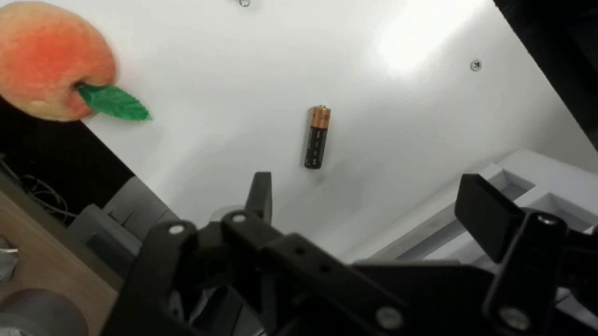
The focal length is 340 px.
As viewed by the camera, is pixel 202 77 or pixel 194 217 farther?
pixel 194 217

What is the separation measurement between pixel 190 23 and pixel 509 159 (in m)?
0.26

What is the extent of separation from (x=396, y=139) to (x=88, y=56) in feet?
0.73

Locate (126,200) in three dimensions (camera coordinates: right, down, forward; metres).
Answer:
(-0.498, 0.088, 0.984)

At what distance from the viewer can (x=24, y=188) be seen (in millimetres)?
1175

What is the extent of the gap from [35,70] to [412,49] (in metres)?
0.24

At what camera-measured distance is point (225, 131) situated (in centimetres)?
27.4

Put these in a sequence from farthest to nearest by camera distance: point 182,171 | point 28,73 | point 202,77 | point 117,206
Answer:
point 117,206 → point 182,171 → point 202,77 → point 28,73

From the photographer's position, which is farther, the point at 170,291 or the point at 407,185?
the point at 407,185

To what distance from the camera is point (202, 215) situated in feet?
0.97

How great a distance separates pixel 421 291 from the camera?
3.35 inches

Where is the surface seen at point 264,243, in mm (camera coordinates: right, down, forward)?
(-10, 21, 97)

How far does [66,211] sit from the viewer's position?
120.0 centimetres

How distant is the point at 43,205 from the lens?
119.6cm

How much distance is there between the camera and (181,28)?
25.5cm

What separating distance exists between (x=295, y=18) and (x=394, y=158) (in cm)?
12.9

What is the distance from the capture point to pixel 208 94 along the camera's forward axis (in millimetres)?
267

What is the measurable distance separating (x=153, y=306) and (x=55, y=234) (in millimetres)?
422

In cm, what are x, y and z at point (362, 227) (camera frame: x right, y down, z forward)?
(5.2, 4.9, 29.1)

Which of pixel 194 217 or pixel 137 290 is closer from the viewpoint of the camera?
pixel 137 290

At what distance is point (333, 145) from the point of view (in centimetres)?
27.2

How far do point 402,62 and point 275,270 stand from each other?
0.21 m

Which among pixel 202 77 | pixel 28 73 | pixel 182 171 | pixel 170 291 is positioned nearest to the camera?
pixel 170 291
